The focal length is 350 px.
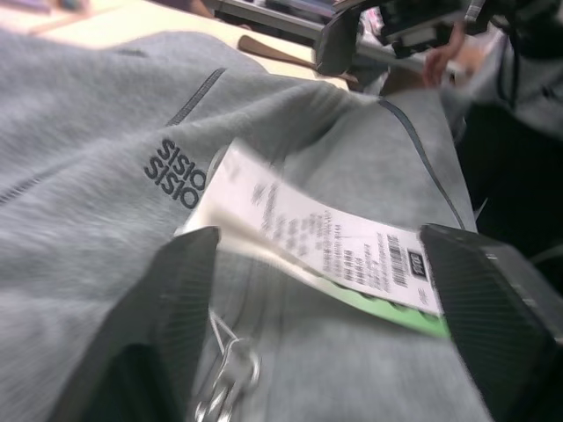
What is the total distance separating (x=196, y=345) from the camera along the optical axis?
7.6 cm

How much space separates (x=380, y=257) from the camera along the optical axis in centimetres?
14.9

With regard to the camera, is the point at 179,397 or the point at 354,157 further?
the point at 354,157

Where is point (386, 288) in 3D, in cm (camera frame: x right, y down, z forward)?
(4.1, 3.0, 13.6)

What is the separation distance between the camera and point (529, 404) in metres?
0.062

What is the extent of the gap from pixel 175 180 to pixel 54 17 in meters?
0.410

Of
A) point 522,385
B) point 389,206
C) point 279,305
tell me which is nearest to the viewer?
point 522,385

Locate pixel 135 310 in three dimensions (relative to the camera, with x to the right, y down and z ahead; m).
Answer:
(-0.027, 0.018, 0.063)

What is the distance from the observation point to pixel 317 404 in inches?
4.08

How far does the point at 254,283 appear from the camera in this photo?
132 millimetres

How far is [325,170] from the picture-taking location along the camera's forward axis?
8.57 inches

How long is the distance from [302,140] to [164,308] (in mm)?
194

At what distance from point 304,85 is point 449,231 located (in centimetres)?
19.1

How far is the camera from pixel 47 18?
1.334 feet

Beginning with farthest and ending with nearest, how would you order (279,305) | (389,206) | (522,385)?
(389,206) → (279,305) → (522,385)

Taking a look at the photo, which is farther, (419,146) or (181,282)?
(419,146)

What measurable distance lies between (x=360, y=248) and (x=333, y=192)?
0.052 meters

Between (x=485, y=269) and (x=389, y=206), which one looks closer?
(x=485, y=269)

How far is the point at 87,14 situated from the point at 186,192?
449 millimetres

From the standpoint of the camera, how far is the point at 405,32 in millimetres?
228

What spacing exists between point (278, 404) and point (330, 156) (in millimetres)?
162

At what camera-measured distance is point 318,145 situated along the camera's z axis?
24.2cm

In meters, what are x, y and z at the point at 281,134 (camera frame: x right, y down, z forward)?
(0.000, -0.051, 0.227)
